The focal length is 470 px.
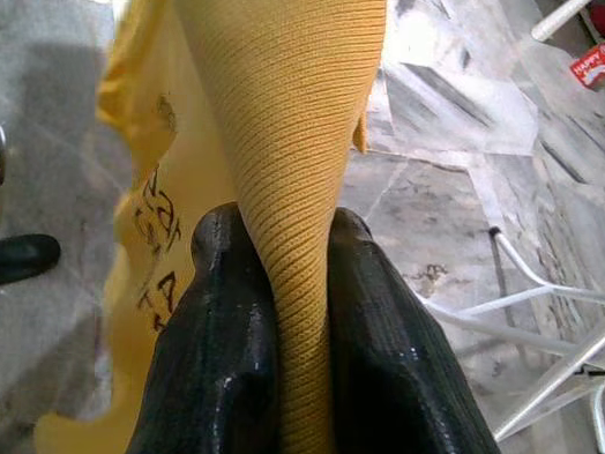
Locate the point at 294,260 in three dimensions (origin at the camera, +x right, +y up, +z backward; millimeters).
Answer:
(-1, -5, -66)

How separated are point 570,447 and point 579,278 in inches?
18.53

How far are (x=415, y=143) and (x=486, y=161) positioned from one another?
25.8cm

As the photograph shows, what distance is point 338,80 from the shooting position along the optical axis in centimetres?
7.7

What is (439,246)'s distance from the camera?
1130 millimetres

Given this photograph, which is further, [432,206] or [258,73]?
[432,206]

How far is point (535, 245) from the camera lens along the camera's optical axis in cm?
129.2

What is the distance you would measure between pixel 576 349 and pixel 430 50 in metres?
1.02

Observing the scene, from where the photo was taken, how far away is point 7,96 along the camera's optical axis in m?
0.79

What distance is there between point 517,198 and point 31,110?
1.22 meters

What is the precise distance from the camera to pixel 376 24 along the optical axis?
0.08m

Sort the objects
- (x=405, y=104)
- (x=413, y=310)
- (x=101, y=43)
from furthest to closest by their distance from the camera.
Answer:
(x=405, y=104), (x=101, y=43), (x=413, y=310)

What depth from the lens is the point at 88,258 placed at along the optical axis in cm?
75.4

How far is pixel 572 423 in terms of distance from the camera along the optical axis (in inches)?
42.39

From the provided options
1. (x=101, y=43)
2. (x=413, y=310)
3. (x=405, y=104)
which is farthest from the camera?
(x=405, y=104)

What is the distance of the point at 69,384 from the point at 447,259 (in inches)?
32.91

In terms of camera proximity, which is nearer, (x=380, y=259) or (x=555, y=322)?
(x=380, y=259)

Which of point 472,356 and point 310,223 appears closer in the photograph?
point 310,223

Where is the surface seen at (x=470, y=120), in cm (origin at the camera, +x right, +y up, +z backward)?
(48.8, 31.1, -138.3)

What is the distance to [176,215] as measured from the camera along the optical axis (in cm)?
15.2

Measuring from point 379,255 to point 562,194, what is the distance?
62.79 inches

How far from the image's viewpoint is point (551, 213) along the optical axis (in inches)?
54.78

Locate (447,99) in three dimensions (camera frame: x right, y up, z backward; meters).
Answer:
(0.418, 0.369, -1.369)
